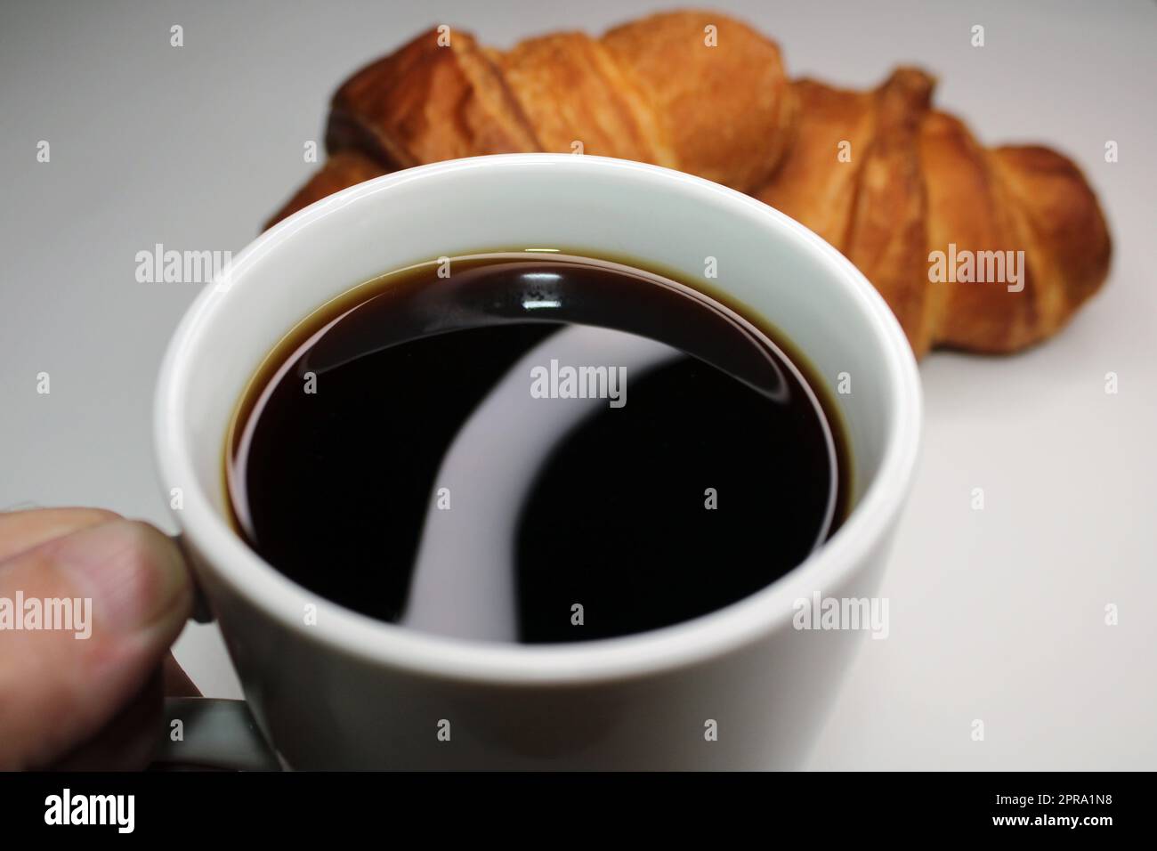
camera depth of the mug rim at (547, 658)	0.184 m
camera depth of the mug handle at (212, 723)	0.227 m
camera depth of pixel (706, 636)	0.186 m
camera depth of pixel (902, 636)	0.310 m
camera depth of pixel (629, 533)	0.225 m
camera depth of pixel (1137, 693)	0.303 m
